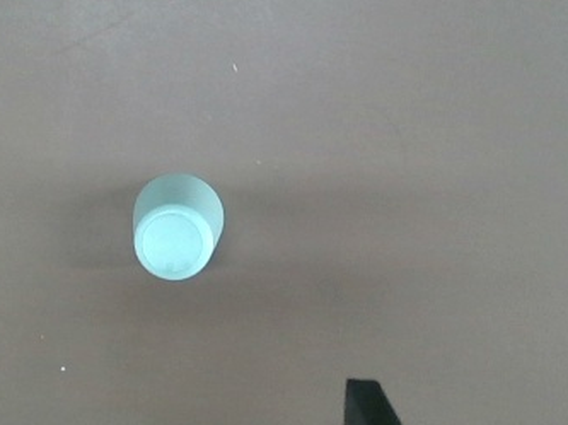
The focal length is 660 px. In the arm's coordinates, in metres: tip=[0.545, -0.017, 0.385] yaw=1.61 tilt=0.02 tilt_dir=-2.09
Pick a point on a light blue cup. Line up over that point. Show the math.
Light blue cup: at (179, 210)
Going straight down, the gripper lands at: (191, 181)
Offset right in the image ≈ -0.006 m
Offset up in the image ≈ -0.012 m
Image right, in the arm's axes = (cos(yaw), sin(yaw)) = (cos(1.61), sin(1.61)) = (-0.039, 0.999)
Image up, in the arm's axes = (-sin(yaw), cos(yaw)) = (-0.999, -0.039)
Move = offset right * image right + offset up * image up = -0.006 * (-0.039, 0.999) + (-0.012) * (-0.999, -0.039) = (0.012, -0.006) m
New position = tip + move = (0.545, -0.017) + (0.012, -0.006) = (0.557, -0.023) m
Length of the move = sqrt(0.012^2 + (-0.006)^2) = 0.013 m
Lined up to begin with (within 0.02 m)? 0.013 < 0.02, so yes
